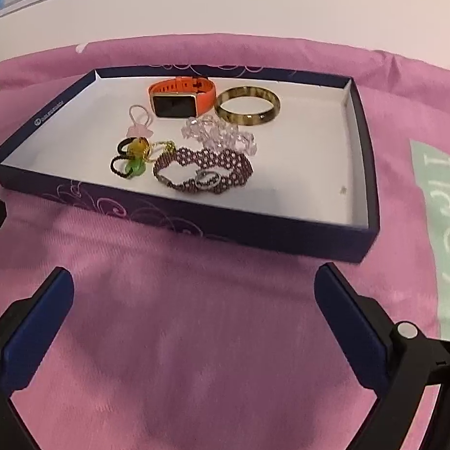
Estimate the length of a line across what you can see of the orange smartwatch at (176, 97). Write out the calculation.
Physical size: about 6.2 cm
Endpoints: (149, 97), (216, 97)
Size in the image = 216 - 149 = 67 px
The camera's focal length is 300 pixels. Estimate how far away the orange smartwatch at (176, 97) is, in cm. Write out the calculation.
Distance from the camera = focal length * physical size / size in the image = 300 * 6.2 / 67 = 27.8 cm
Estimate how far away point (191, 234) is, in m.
0.175
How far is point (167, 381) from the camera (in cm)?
11.5
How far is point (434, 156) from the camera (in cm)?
18.6
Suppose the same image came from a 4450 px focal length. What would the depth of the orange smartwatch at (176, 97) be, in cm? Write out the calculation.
Distance from the camera = focal length * physical size / size in the image = 4450 * 6.2 / 67 = 411.8 cm
